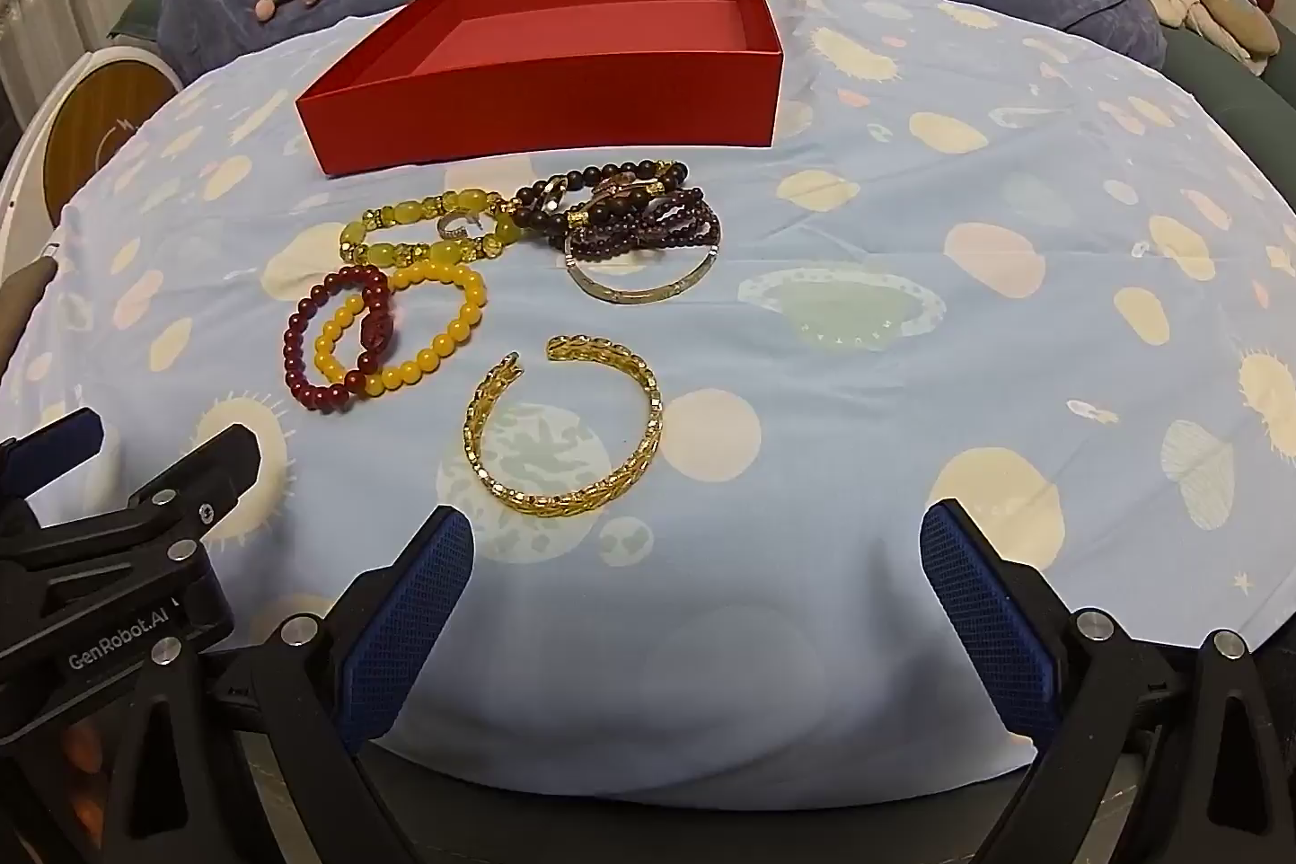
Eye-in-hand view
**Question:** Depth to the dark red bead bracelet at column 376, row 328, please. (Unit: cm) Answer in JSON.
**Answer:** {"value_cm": 16.8}

